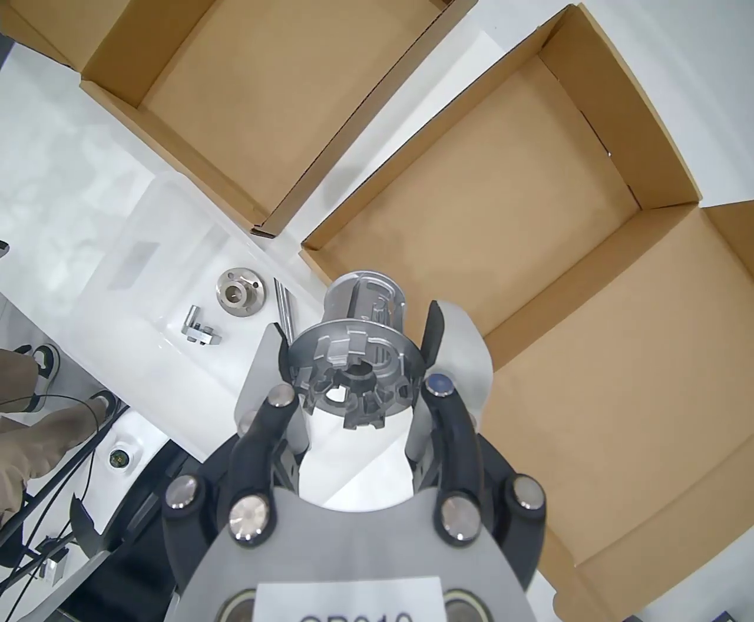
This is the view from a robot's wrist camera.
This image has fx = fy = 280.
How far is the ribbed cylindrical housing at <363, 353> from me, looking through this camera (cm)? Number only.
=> 10.3
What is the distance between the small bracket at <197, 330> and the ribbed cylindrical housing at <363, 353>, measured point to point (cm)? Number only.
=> 29.4
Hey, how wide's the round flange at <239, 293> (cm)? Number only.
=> 5.4
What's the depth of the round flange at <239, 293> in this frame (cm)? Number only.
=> 32.5
